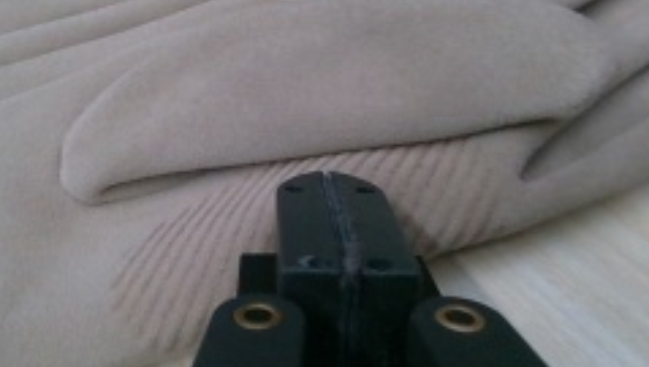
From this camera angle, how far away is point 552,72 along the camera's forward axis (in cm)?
9.6

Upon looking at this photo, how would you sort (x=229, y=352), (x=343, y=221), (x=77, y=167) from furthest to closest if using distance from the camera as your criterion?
(x=77, y=167) → (x=343, y=221) → (x=229, y=352)

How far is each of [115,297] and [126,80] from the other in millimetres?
43

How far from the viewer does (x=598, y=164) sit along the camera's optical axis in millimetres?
100

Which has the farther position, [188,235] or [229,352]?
[188,235]

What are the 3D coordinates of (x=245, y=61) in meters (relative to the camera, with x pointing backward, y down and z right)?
(-0.107, -0.022, -0.015)

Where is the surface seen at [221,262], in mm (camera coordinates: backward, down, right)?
(-96, 13, -17)

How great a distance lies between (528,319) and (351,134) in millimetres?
48

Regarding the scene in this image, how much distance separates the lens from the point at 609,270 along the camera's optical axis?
116 mm

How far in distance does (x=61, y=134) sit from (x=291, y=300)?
0.08 metres

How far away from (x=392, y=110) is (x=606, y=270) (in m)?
0.05

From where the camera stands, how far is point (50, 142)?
12.3 cm

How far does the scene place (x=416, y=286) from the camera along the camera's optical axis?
0.07m

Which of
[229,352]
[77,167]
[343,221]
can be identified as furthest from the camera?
[77,167]

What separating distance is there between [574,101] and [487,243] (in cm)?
2.6

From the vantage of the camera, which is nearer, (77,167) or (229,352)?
(229,352)

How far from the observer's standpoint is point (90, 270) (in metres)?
0.10

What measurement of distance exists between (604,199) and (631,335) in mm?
26

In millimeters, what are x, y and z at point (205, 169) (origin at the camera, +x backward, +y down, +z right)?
(-109, -3, -22)

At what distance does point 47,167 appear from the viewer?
118 millimetres

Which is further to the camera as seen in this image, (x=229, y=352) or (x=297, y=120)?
(x=297, y=120)

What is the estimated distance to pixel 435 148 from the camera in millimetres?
99

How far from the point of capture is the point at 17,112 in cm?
13.3
